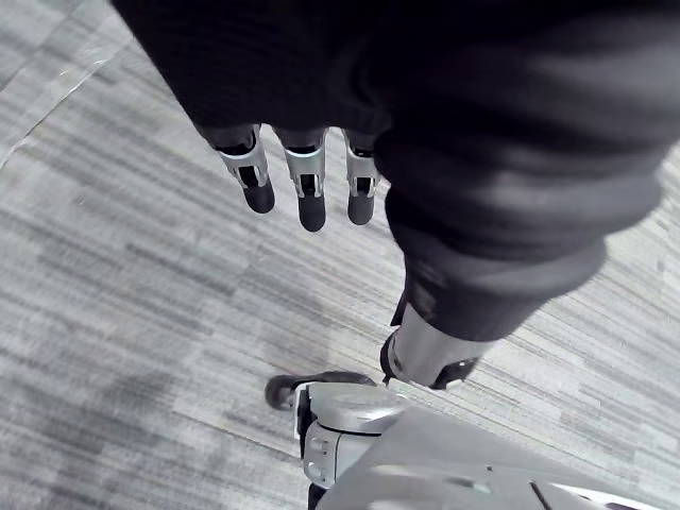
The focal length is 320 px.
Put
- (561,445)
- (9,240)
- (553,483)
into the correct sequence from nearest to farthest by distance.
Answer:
(553,483)
(9,240)
(561,445)

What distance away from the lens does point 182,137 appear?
55.2 centimetres

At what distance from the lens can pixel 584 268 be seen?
71 mm

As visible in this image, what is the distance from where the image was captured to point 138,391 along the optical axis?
0.484 m

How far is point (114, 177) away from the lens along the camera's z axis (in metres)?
0.516

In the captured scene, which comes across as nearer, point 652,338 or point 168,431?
point 168,431

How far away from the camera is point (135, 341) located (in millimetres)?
492

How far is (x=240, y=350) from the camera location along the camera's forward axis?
53.0cm

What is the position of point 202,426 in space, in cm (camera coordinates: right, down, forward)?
(-23.0, 24.8, 50.0)

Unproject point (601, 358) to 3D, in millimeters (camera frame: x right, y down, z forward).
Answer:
(578, 212, 748)

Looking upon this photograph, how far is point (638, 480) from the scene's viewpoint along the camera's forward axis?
728mm

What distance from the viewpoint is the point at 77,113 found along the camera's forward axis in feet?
1.683

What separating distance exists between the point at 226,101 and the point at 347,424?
0.261 metres

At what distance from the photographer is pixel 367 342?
0.588m

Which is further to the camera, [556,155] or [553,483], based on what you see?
[553,483]

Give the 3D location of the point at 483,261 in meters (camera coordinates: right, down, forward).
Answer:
(0.025, -0.001, 0.062)

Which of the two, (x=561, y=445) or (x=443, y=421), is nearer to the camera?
(x=443, y=421)

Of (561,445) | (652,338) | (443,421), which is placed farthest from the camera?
(652,338)

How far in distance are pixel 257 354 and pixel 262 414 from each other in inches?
3.79

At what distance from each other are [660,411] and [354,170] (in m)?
1.057

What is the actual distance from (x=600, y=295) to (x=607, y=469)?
381 mm

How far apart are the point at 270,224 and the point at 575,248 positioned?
54.7 cm
